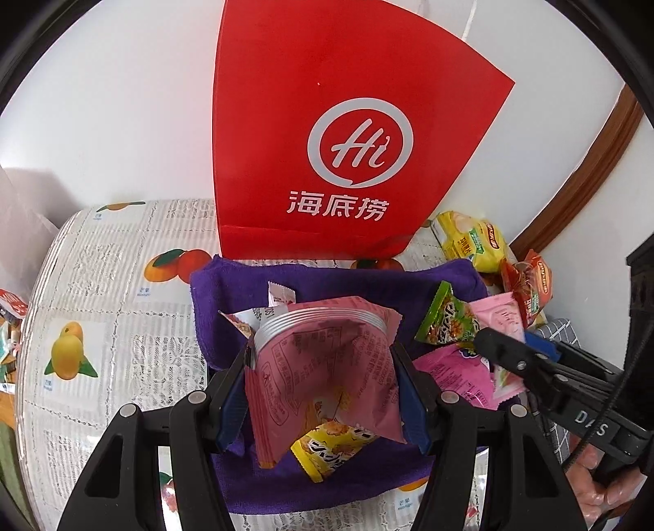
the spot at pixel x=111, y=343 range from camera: 178 millimeters
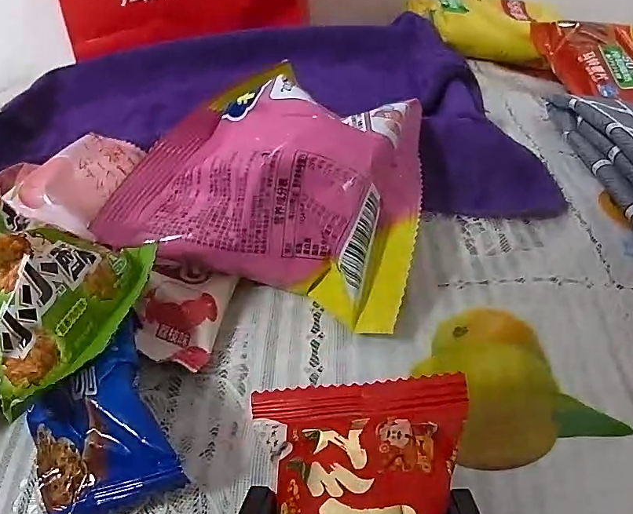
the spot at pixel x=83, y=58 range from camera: 423 millimeters
